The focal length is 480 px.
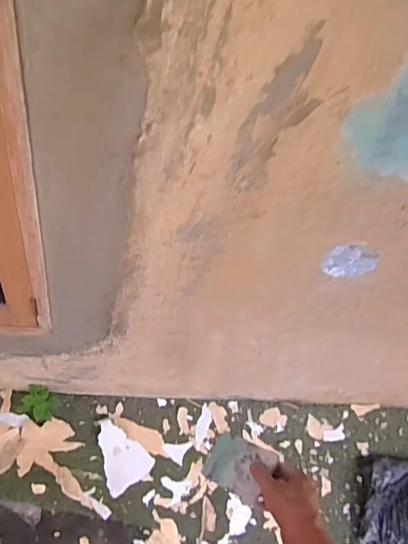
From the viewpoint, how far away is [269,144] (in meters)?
0.713

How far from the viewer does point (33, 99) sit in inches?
23.74

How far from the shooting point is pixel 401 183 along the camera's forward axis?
2.640ft

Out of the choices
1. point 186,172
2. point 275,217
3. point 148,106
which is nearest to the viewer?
point 148,106

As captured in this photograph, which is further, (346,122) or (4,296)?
(4,296)

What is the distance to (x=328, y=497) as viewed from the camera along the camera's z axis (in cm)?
151.7

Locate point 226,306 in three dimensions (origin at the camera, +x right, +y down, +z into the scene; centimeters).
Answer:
(4.2, 8.0, 105.4)

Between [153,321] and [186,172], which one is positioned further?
[153,321]

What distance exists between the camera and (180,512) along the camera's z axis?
54.93 inches

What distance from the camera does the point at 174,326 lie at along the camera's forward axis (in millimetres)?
1109

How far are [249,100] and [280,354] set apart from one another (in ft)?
2.507

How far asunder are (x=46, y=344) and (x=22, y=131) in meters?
0.679

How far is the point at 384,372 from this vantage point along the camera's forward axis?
1.454 metres

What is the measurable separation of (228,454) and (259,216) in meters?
0.382

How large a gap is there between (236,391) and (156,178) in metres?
0.893

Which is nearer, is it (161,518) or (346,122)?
(346,122)

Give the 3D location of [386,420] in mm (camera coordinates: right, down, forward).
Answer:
(590, 504, 1678)

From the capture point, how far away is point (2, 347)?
3.841 ft

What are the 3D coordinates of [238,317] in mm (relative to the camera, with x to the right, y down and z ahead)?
(69, 108, 1098)

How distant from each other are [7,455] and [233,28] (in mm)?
1275

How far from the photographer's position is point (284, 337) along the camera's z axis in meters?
1.199

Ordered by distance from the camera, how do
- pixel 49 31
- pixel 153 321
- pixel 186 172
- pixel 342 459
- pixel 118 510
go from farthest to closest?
pixel 342 459 > pixel 118 510 > pixel 153 321 > pixel 186 172 > pixel 49 31

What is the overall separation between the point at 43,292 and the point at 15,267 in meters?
0.089
